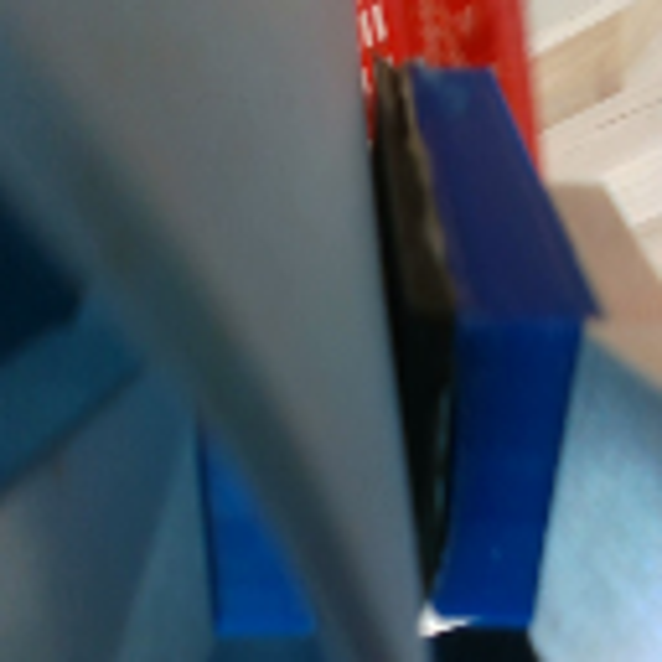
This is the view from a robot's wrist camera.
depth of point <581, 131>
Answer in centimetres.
38.9 centimetres.
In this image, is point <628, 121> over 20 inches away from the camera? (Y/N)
N.
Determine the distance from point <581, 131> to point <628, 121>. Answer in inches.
1.1 inches.
